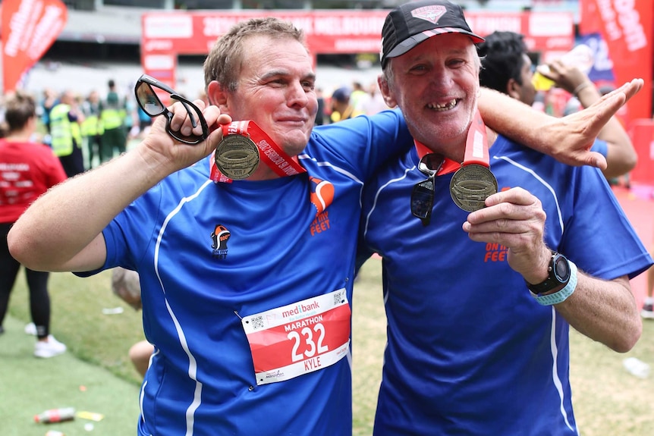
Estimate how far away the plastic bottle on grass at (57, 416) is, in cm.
454.3
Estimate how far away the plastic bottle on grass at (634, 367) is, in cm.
506.2
